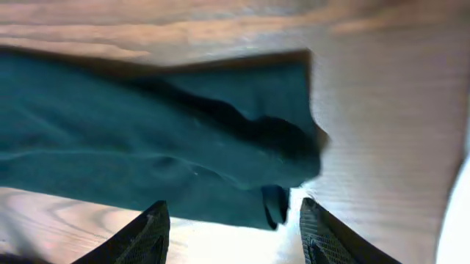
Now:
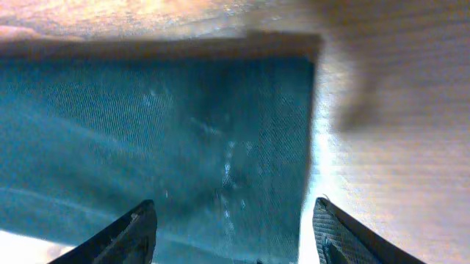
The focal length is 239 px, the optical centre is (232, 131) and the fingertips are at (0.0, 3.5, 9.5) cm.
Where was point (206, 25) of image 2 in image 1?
[231, 47]
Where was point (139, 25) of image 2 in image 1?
[189, 46]
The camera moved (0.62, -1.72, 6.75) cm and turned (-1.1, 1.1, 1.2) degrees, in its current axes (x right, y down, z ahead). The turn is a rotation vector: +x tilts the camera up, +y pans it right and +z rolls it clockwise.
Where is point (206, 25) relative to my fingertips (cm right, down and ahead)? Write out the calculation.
Same point in image 1: (231, 47)
Lens distortion: small
With the camera's turn undone = (231, 47) rotated by (1.1, -1.1, -1.2) degrees = (225, 42)
Disparity in x = 225 - 206 = 19 px
Pixels from centre = 225 - 232 = -7 px
Depth = (focal length · move right - pixels from centre · move ahead) / disparity = (239 · 0.62 - (-7) · 6.75) / 19 = (148.18 - (-47.25)) / 19 = 195.43 / 19 = 10.3 cm
Right of the camera = (x - centre x) · depth / focal length = (206 - 232) · 10.3 / 239 = -1.1 cm
Down from the camera = (y - centre y) · depth / focal length = (25 - 131) · 10.3 / 239 = -4.6 cm
Offset = (right, down, depth) - fingertips = (-1.1, -4.6, 10.3) - (0.0, 3.5, 9.5) = (-1.1, -8.1, 0.8) cm
Is that point where the fingertips would close? no
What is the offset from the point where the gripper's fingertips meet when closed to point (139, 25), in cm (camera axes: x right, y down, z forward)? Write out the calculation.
Same point in image 1: (189, 46)
Lens distortion: small
With the camera's turn undone = (189, 46) rotated by (1.1, -1.1, -1.2) degrees = (182, 41)
Disparity in x = 182 - 139 = 43 px
Pixels from centre = 182 - 232 = -50 px
Depth = (focal length · move right - pixels from centre · move ahead) / disparity = (239 · 0.62 - (-50) · 6.75) / 43 = (148.18 - (-337.5)) / 43 = 485.68 / 43 = 11.3 cm
Right of the camera = (x - centre x) · depth / focal length = (139 - 232) · 11.3 / 239 = -4.4 cm
Down from the camera = (y - centre y) · depth / focal length = (25 - 131) · 11.3 / 239 = -5.0 cm
Offset = (right, down, depth) - fingertips = (-4.4, -5.0, 11.3) - (0.0, 3.5, 9.5) = (-4.4, -8.5, 1.8) cm
Is that point where the fingertips would close? no
